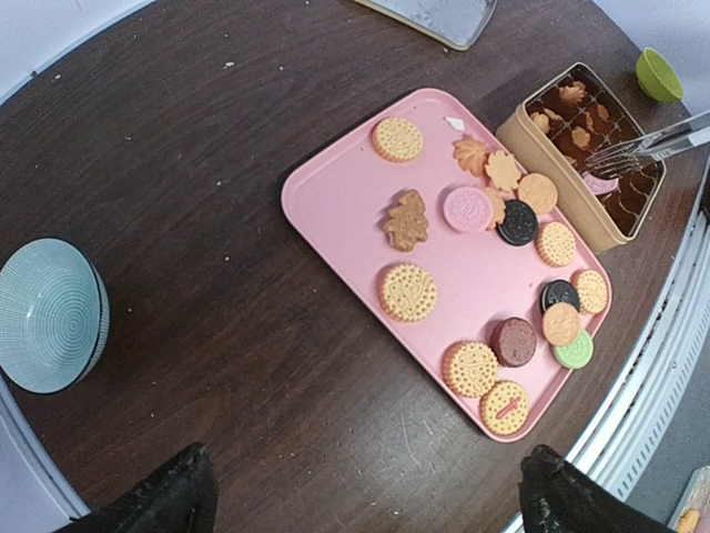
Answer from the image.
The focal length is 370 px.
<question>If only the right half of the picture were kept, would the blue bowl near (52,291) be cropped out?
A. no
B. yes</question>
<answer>B.</answer>
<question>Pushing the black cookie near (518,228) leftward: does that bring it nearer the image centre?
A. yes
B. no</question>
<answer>A.</answer>
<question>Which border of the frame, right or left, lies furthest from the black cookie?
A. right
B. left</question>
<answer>B.</answer>
